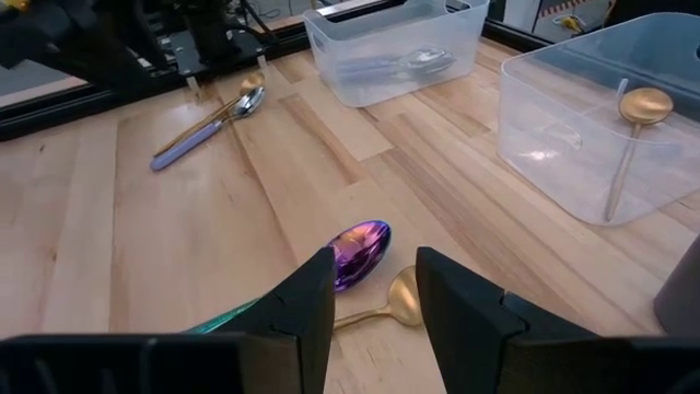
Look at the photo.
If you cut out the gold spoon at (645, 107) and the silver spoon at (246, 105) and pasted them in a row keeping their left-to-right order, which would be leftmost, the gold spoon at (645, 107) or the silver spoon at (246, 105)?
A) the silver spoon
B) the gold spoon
A
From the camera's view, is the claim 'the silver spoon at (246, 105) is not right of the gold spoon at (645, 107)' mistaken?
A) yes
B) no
B
